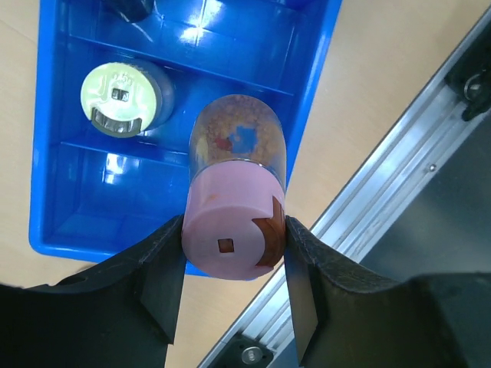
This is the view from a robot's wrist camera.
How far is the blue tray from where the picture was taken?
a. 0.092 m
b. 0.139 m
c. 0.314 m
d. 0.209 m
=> c
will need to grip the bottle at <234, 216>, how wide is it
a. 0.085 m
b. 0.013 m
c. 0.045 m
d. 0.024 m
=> c
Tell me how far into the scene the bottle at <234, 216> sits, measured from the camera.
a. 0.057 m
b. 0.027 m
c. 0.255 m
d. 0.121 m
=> d
